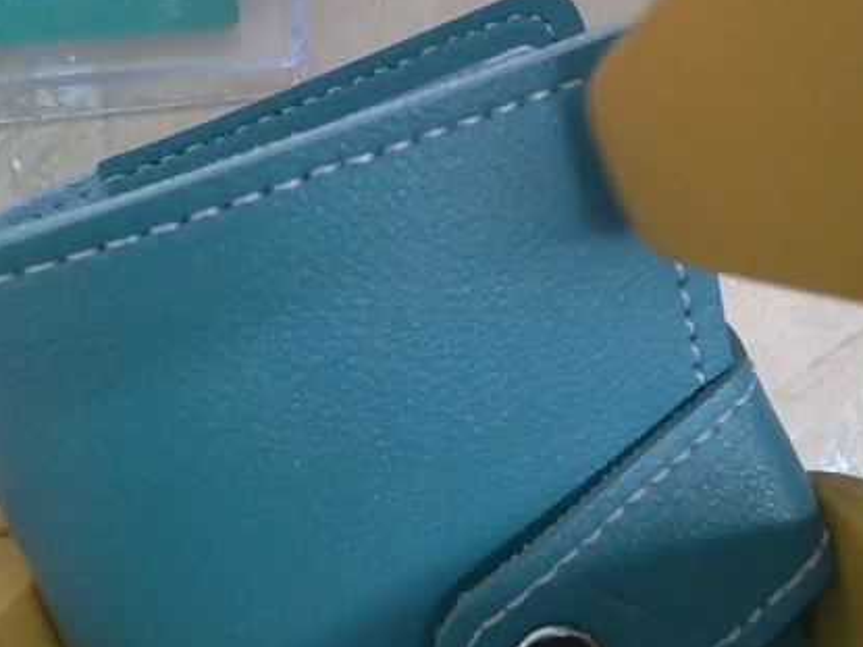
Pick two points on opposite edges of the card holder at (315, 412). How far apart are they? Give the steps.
True size ≈ 6.3 cm
Opposite edges: (52, 619), (728, 328)
Size in the image = sqrt((728 - 52)^2 + (619 - 328)^2) = 736 px
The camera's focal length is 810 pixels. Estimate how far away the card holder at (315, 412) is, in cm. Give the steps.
Depth = focal length * true size / size in the image = 810 * 6.3 / 736 = 6.9 cm
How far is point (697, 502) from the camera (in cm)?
7.1
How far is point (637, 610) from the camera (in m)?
0.070
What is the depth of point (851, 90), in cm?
4.1
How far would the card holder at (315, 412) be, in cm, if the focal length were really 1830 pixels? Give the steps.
Depth = focal length * true size / size in the image = 1830 * 6.3 / 736 = 15.7 cm
